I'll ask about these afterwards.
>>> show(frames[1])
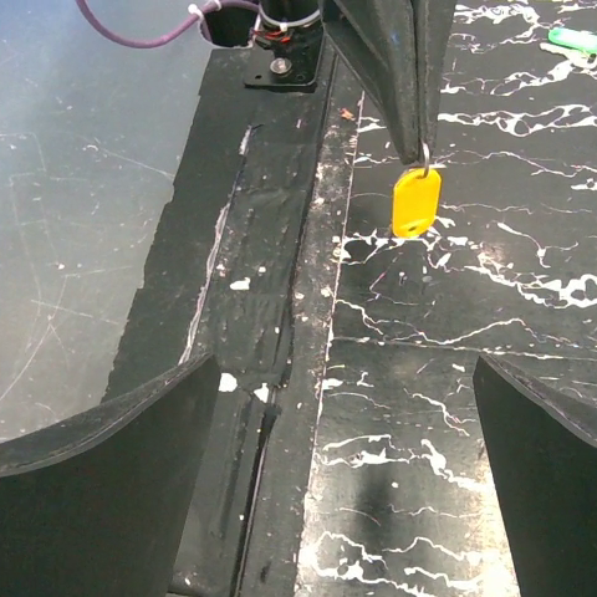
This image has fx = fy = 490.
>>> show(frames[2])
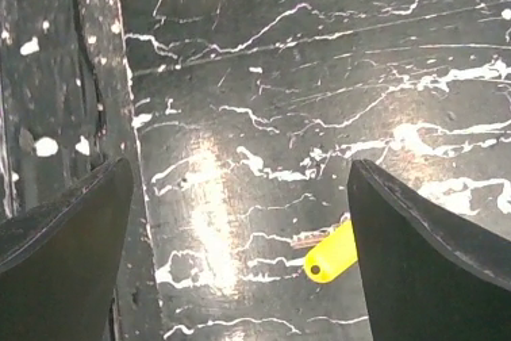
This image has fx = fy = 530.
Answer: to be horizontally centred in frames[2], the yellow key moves left.
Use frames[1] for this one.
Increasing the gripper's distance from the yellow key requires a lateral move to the left.
